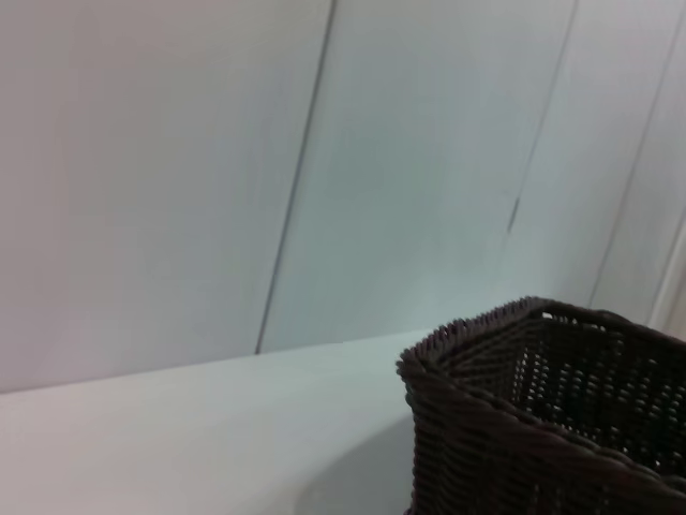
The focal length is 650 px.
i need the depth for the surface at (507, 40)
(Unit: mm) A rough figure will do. approx. 643mm
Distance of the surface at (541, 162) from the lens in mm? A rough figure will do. approx. 790mm
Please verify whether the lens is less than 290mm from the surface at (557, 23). no
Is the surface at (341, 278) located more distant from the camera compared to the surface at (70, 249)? yes
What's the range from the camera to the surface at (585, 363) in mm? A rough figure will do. approx. 498mm
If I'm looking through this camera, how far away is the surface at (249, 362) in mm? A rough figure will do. approx. 505mm
